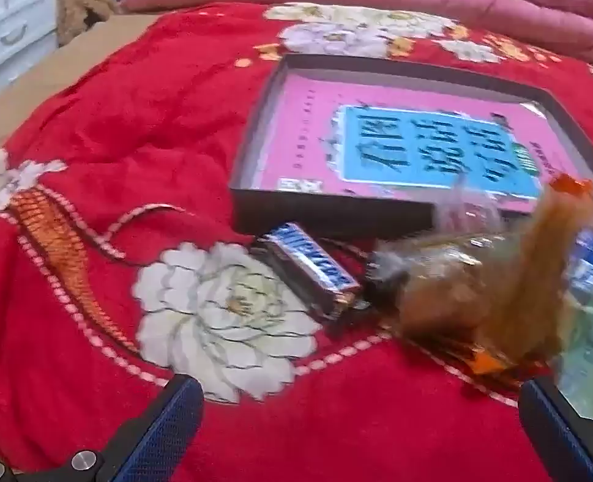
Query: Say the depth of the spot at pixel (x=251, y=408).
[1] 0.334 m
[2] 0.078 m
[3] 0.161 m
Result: [3] 0.161 m
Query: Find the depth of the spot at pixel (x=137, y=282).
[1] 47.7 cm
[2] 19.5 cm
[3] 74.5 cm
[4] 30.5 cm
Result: [2] 19.5 cm
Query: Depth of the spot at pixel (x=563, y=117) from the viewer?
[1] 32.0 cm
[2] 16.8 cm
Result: [1] 32.0 cm
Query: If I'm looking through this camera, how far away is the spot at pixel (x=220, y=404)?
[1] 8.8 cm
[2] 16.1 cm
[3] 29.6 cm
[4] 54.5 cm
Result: [2] 16.1 cm
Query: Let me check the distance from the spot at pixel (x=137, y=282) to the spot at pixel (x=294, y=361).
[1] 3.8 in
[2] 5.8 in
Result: [1] 3.8 in
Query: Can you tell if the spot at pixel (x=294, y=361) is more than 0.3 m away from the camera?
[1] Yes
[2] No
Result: [2] No
